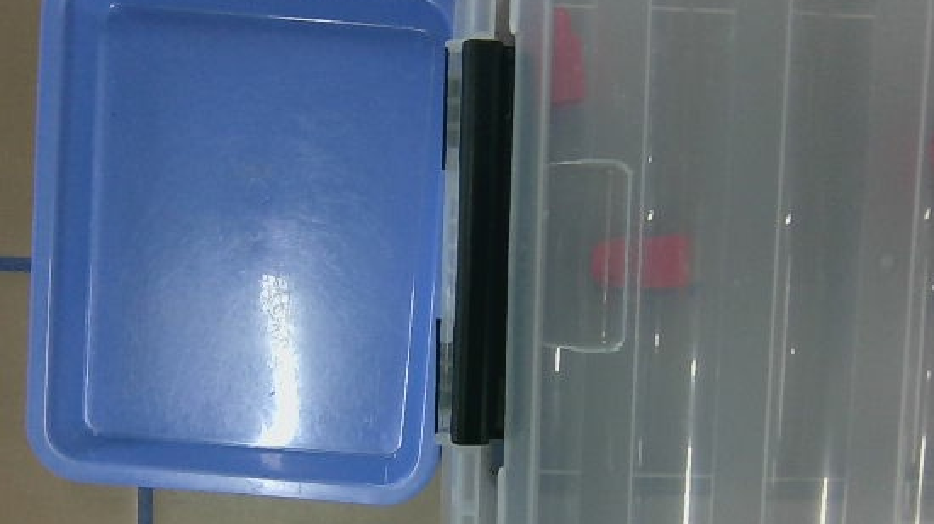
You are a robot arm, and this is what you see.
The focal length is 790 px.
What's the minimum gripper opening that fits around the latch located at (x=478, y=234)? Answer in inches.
1.1 in
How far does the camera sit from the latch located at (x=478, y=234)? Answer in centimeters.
34.0 cm
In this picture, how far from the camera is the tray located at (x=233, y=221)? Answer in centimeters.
51.3 cm
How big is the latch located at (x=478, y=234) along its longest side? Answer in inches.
6.9 in
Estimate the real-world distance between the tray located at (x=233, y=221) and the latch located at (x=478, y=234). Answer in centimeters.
23.1 cm
